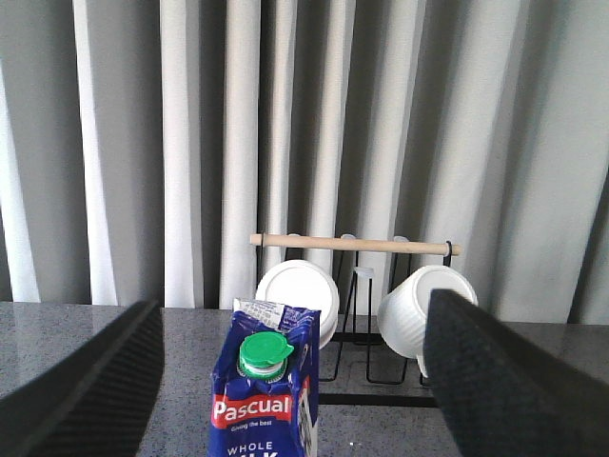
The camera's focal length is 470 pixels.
(1) Compute the depth of the milk in camera coordinates. Round it. Don't use digits.
Solution: twenty-eight centimetres
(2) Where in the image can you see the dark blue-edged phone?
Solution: not in view
(3) depth of pixel [481, 382]
Round it. Don't use digits.
Solution: eight centimetres
